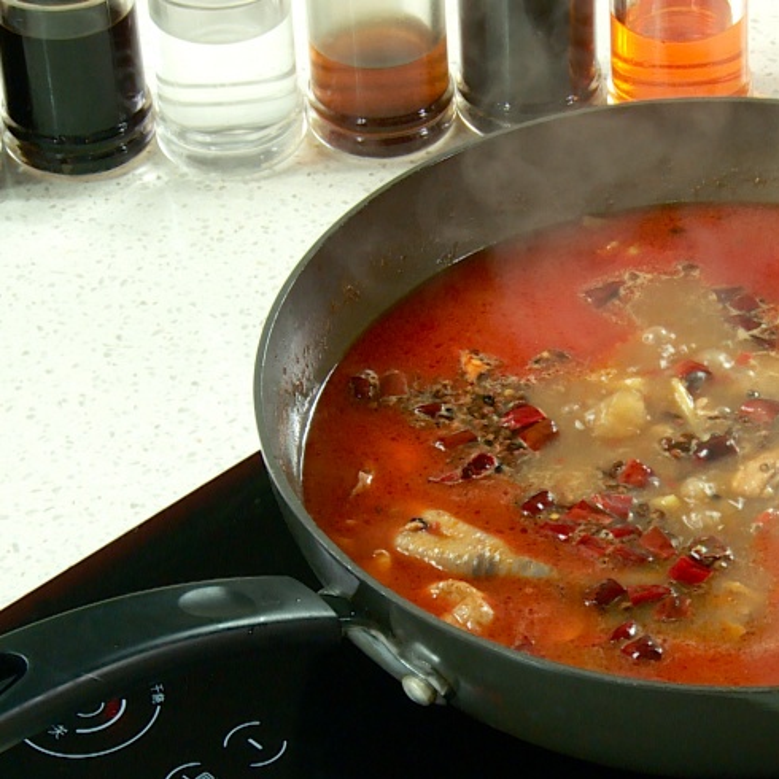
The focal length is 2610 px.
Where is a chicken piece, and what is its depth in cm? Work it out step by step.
Pixel: (463, 549)
Opposite edges: (399, 531), (550, 573)
Size in the image = √((550 − 399)² + (573 − 531)²) = 157 px
Real size ≈ 4.7 cm
Distance = focal length × real size / size in the image = 2610 × 4.7 / 157 = 78.1 cm
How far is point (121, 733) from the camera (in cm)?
75.2
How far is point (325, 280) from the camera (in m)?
0.840
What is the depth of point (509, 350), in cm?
87.1
